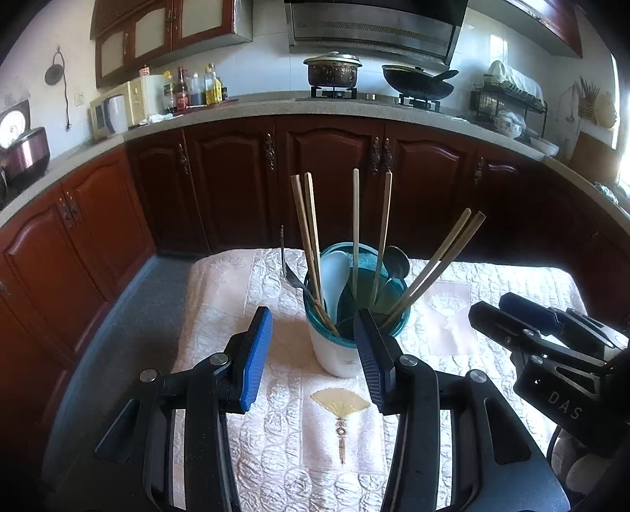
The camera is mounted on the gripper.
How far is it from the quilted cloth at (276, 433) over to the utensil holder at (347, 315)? 17.5 cm
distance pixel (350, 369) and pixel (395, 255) 14.5 cm
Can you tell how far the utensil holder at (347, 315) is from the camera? 29.9 cm
